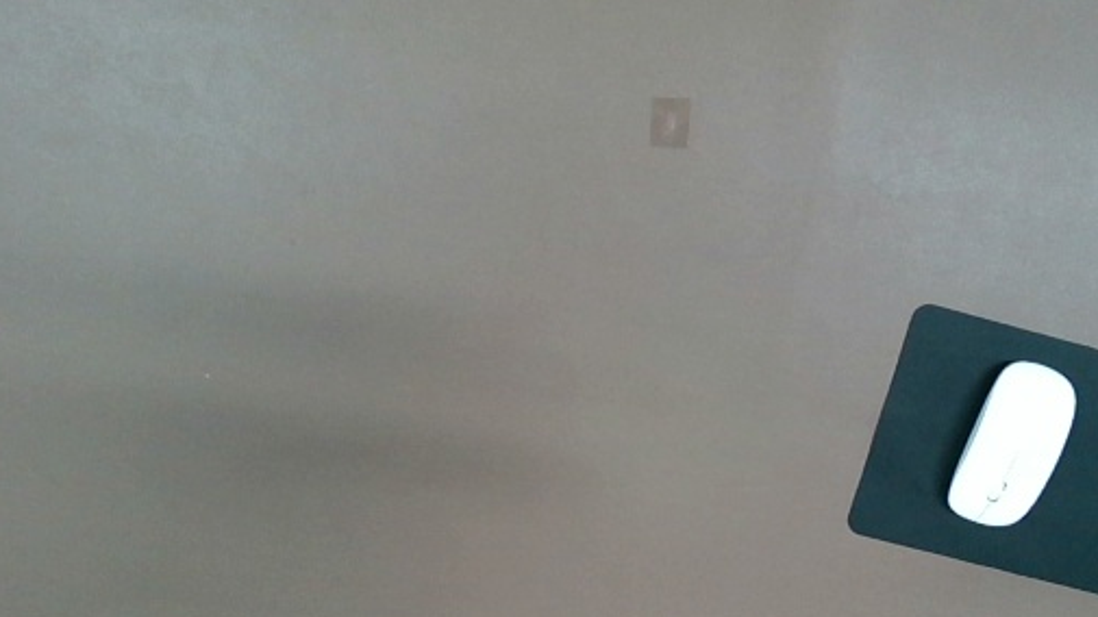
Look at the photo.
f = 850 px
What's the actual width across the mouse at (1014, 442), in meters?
about 0.060 meters
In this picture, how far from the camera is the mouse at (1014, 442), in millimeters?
about 540 millimeters
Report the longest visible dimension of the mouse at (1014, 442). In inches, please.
about 4.4 inches
